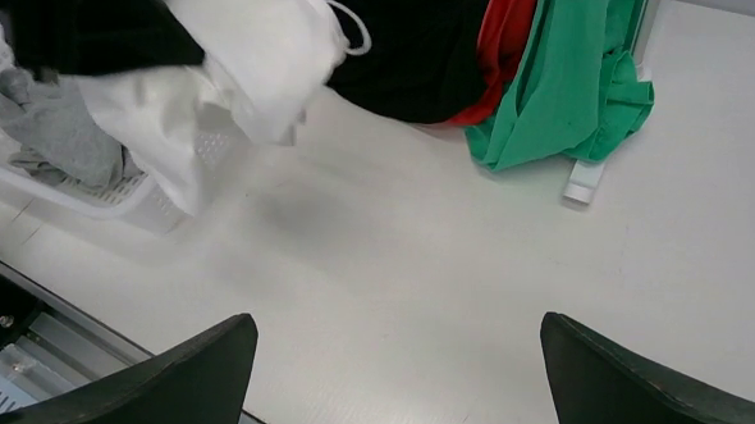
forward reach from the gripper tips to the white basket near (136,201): 261 mm
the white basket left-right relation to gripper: Left
